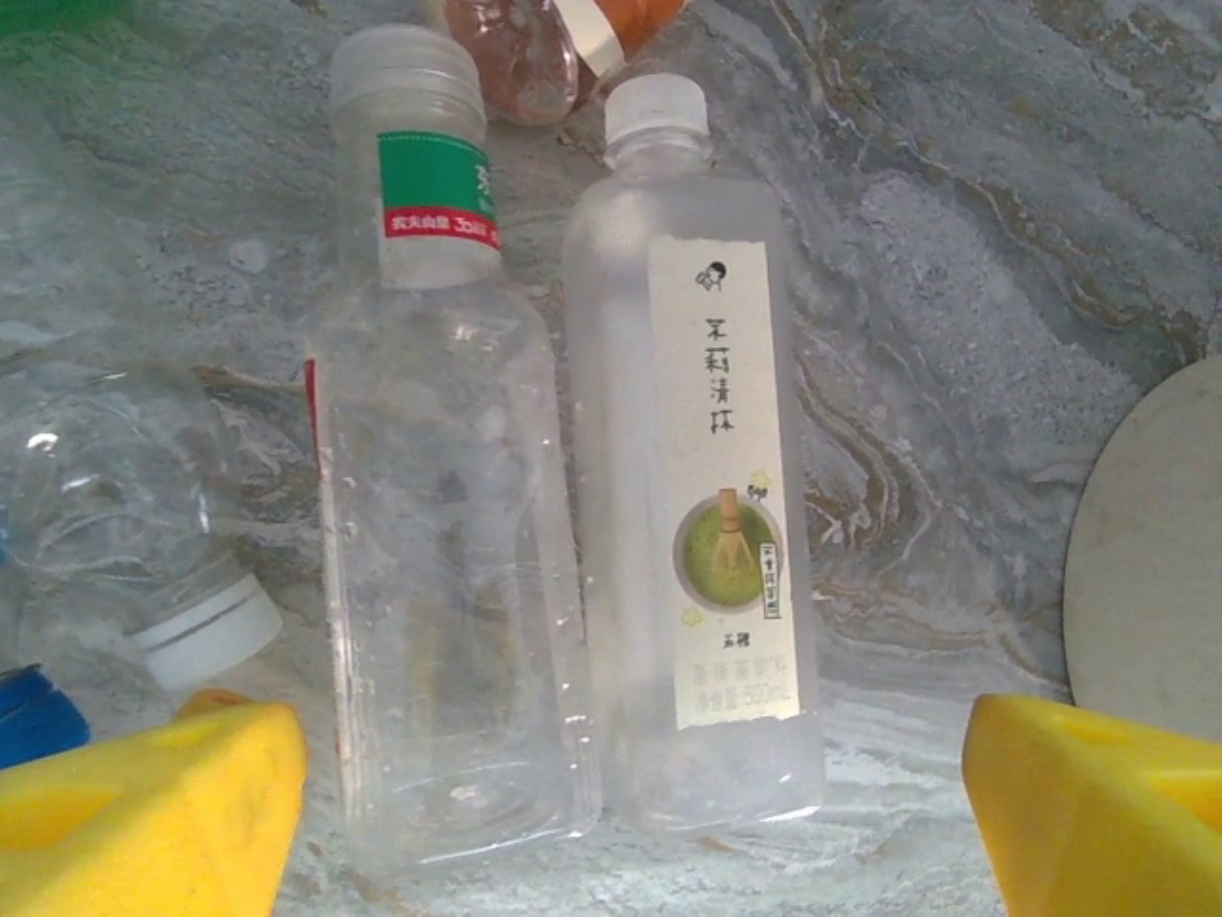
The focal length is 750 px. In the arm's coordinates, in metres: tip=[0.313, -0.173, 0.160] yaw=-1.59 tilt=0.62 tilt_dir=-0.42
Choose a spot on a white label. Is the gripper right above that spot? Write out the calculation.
White label: at (697, 497)
Where the gripper would land: (534, 651)
Gap right in the image ≈ 0.040 m
Gap up in the image ≈ 0.037 m
Image right, in the arm's axes = (cos(yaw), sin(yaw)) = (cos(-1.59), sin(-1.59)) = (-0.019, -1.000)
Image up, in the arm's axes = (-sin(yaw), cos(yaw)) = (1.000, -0.019)
Move = gap right × image right + gap up × image up = 0.040 × (-0.019, -1.000) + 0.037 × (1.000, -0.019) = (0.036, -0.041) m
Target = tip + move = (0.313, -0.173) + (0.036, -0.041) = (0.349, -0.214) m
Distance to move = √(0.036² + (-0.041)²) = 0.055 m
Lined up (within 0.02 m)? 0.055 ≥ 0.02, so no
